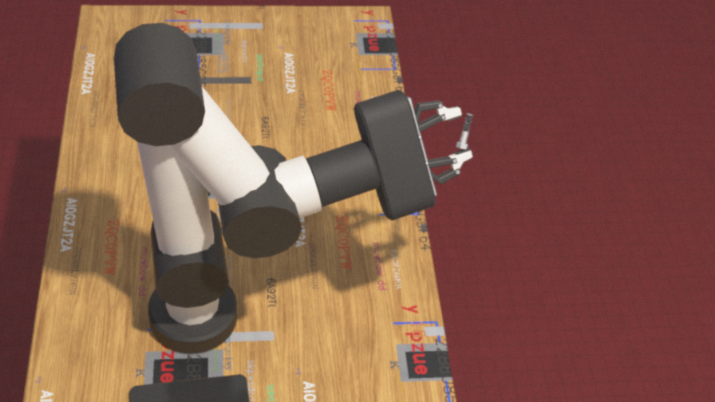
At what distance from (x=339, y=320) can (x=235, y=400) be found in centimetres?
19.8

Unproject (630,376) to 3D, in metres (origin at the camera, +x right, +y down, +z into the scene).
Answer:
(0.643, 0.415, 2.535)

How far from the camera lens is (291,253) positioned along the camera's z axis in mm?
1607

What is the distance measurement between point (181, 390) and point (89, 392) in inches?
4.77

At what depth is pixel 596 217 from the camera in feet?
9.439

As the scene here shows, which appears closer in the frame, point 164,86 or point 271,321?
point 164,86

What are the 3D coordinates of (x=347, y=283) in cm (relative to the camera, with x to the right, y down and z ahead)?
(-1.5, 12.1, 157.5)

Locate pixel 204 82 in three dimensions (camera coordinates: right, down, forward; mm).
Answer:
(-263, -204, 1852)

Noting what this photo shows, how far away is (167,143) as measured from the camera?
1187 millimetres

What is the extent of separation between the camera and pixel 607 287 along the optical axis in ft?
8.907

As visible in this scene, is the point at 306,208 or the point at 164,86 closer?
the point at 164,86

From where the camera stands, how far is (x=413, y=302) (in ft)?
5.116

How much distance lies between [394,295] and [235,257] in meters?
0.244

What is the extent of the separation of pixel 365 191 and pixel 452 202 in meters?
1.588

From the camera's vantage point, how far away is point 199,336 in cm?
145.2

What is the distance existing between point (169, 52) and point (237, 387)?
0.494 metres

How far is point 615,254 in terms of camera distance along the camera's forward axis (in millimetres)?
2791

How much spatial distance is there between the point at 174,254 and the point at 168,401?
204 millimetres

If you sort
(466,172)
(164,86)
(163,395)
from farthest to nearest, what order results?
(466,172) → (163,395) → (164,86)

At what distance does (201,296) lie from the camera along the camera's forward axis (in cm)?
139.8

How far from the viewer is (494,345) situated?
8.429ft

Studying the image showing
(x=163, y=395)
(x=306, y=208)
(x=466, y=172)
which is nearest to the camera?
(x=306, y=208)
